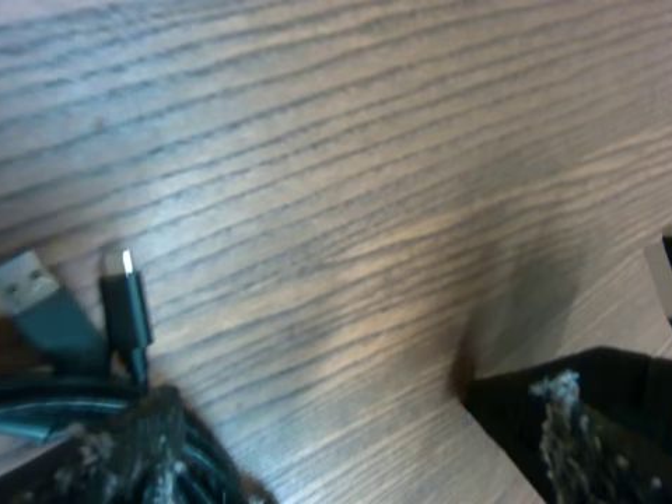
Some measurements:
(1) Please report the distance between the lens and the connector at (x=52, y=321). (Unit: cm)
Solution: approx. 12.1cm
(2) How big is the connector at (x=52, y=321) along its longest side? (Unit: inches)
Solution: approx. 1.5in
